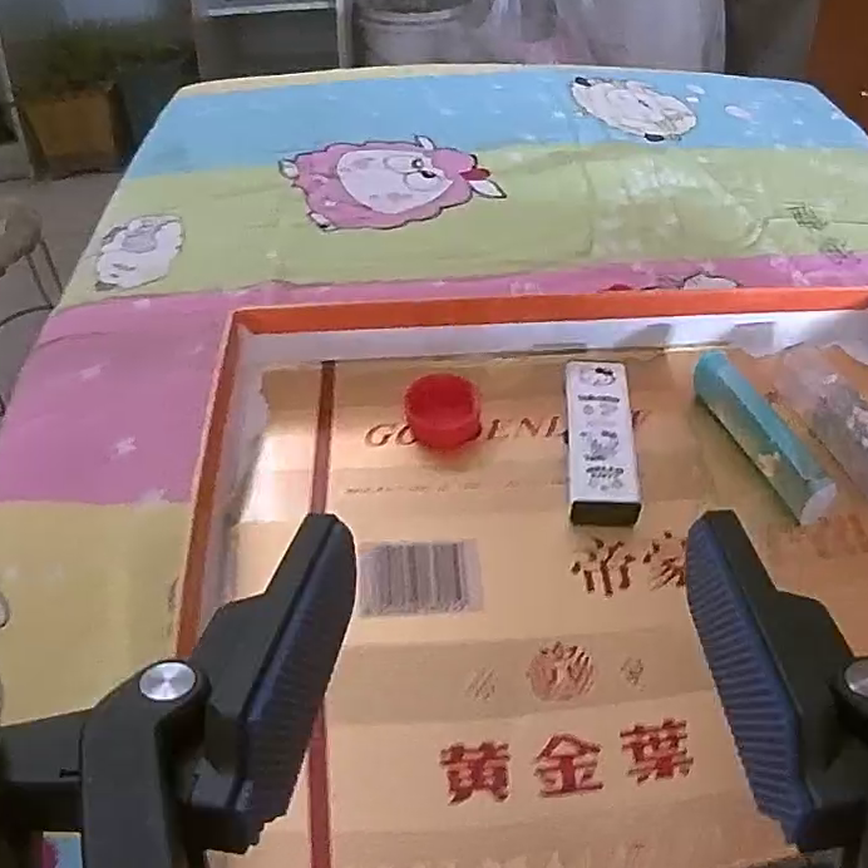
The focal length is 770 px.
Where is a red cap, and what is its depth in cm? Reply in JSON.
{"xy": [440, 409], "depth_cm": 30.0}
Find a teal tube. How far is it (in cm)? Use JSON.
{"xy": [756, 437], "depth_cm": 29.1}
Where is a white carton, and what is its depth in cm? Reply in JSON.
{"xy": [603, 443], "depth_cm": 28.6}
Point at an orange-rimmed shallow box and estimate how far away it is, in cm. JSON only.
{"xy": [550, 307], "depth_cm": 32.7}
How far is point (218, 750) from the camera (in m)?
0.069
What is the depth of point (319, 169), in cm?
45.7
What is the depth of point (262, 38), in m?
1.586
